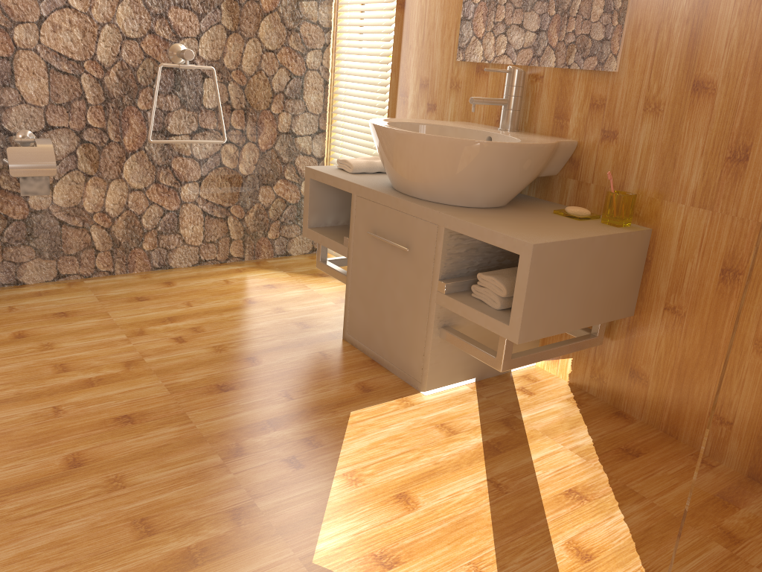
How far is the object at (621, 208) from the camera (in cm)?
188.3
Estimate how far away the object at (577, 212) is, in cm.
196.9
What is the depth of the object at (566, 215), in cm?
197.1
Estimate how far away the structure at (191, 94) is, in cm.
269.1
